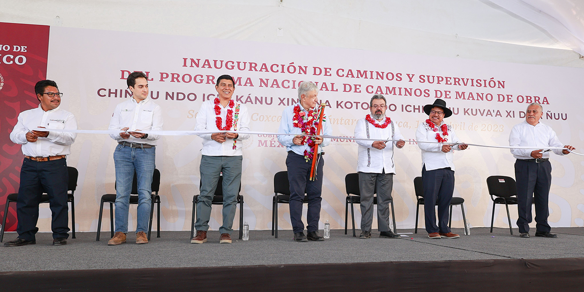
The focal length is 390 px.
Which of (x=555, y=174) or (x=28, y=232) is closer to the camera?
(x=28, y=232)

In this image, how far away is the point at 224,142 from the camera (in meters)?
3.64

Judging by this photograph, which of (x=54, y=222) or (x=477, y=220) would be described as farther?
(x=477, y=220)

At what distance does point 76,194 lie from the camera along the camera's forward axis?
491cm

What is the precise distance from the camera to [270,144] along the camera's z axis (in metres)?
5.40

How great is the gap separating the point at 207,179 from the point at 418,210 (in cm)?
309

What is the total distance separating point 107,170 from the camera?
16.4 feet

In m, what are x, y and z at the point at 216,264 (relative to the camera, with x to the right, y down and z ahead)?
(-0.46, 0.72, 2.40)

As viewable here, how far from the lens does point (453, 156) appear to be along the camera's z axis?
604 centimetres

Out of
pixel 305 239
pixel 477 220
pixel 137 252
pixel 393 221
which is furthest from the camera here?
pixel 477 220

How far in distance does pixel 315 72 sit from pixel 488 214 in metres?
3.42

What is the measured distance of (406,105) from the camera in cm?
590

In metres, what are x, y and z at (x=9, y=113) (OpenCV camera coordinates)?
(-3.46, -0.39, 4.82)

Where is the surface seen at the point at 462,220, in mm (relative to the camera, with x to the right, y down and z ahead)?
(2562, 1114, 5914)

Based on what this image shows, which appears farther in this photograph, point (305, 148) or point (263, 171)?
point (263, 171)

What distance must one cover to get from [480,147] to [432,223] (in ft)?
8.38

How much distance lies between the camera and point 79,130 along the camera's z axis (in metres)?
3.29

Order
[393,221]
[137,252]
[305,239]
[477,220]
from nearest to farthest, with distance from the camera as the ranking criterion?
[137,252], [305,239], [393,221], [477,220]

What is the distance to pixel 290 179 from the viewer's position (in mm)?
3848

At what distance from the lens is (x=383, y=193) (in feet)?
13.8

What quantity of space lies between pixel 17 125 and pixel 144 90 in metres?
1.10

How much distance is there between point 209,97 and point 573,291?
171 inches

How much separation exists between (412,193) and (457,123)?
4.39 feet
